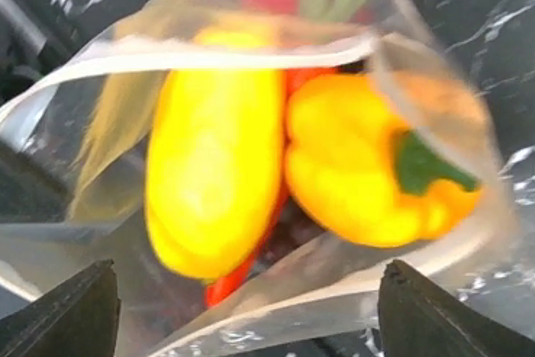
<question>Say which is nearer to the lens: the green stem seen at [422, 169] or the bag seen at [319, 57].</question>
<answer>the bag</answer>
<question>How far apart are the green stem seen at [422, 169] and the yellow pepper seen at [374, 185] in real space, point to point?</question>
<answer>1.9 centimetres</answer>
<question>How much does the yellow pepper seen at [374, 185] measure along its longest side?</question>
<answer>8.4 centimetres</answer>
